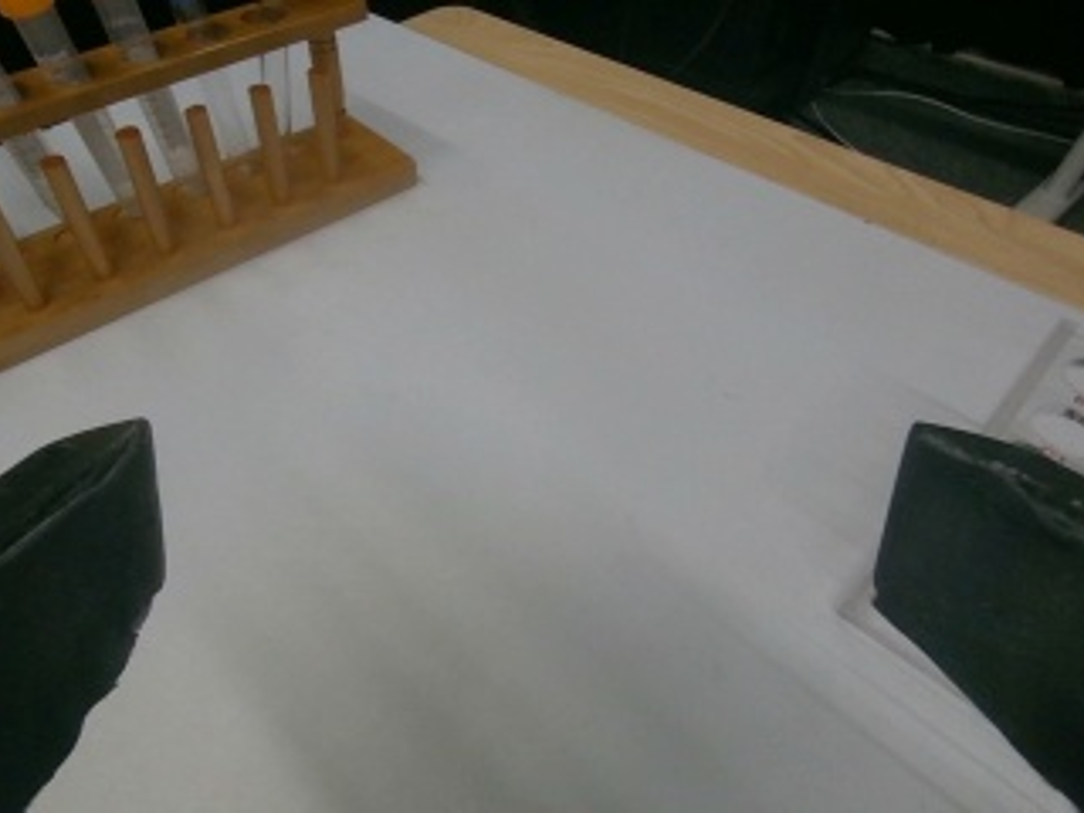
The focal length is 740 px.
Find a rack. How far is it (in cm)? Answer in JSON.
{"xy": [1, 303], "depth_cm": 31.9}
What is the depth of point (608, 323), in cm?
31.8
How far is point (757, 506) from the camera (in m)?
0.26
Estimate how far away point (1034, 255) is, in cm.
37.0
